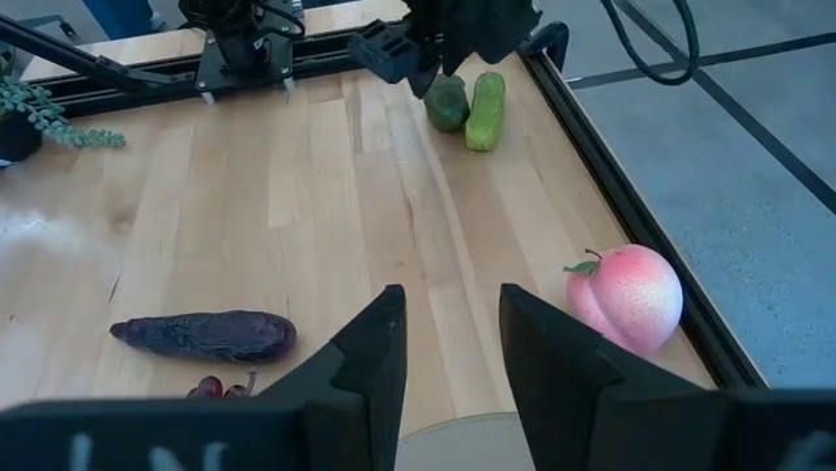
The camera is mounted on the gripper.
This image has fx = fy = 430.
How wide must the gripper open to fit around the cucumber at (486,122)?
Close to 35 millimetres.
distance camera the cucumber at (486,122)
Roughly 452 millimetres.
The cucumber at (486,122) to the green leaf at (584,267), how far?
They're about 204 millimetres apart.
Estimate the camera's range to the green leaf at (584,267).
316 millimetres, roughly.
